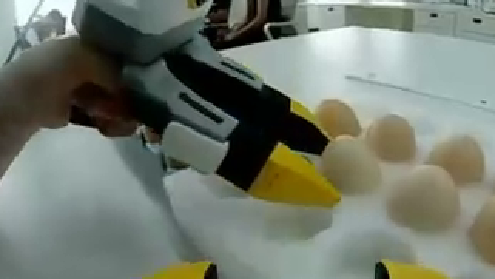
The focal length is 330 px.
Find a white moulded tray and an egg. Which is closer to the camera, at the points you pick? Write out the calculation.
White moulded tray: pixel (259, 256), depth ≈ 14.9 cm
Egg: pixel (349, 165), depth ≈ 19.3 cm
Compare the depths: 14.9 < 19.3
Closer to the camera: white moulded tray
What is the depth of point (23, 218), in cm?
20.1
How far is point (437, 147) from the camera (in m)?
0.20
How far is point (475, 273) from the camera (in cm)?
11.8
